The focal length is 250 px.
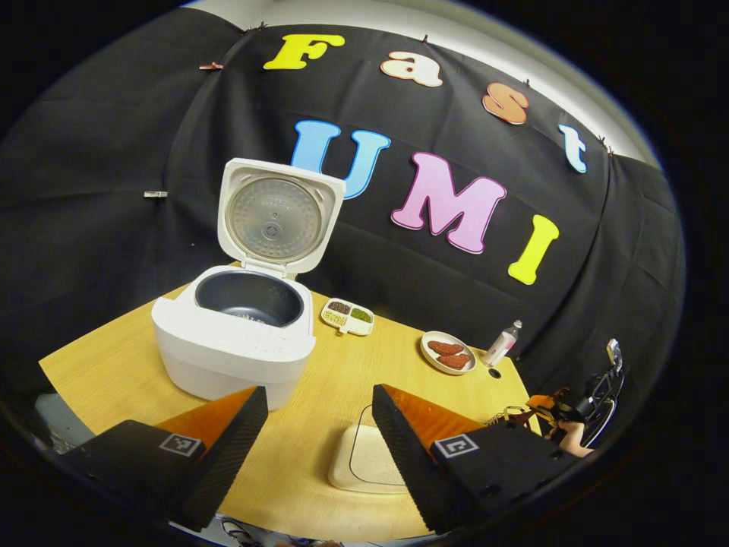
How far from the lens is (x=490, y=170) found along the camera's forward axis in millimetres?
683

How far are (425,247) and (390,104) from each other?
57.6cm

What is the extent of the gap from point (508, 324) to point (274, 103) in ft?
4.364

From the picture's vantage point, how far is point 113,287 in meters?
0.547

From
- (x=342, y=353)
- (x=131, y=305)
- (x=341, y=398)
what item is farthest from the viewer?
(x=131, y=305)

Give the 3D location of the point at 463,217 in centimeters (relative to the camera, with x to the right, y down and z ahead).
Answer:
(34.1, -21.0, 75.3)

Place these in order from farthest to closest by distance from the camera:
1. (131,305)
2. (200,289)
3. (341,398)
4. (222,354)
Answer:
(131,305)
(341,398)
(200,289)
(222,354)

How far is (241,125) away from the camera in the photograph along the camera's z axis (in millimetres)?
660

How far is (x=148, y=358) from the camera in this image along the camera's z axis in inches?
11.30

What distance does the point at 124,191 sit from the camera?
0.485 metres

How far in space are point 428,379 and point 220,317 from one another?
0.527 meters

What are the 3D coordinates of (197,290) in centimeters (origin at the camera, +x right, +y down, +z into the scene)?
(-28.8, 3.3, 34.7)

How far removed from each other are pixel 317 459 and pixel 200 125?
1.226 metres

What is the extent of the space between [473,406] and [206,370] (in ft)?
1.991

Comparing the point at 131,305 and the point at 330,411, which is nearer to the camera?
the point at 330,411

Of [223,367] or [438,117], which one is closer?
[223,367]

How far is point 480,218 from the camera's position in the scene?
2.450 feet

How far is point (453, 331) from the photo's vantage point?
896 mm

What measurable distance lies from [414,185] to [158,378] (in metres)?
0.875

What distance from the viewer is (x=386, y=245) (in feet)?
2.643

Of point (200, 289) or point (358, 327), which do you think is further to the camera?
point (358, 327)

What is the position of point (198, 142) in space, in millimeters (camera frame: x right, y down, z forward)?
(-623, -614, 662)

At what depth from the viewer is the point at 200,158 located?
0.692 m
